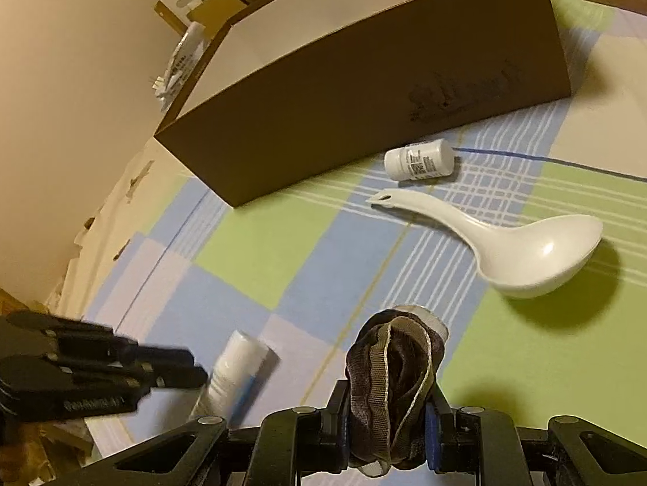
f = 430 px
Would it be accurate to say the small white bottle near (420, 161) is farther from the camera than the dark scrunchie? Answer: yes
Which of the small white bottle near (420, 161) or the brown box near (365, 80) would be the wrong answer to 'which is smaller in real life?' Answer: the brown box
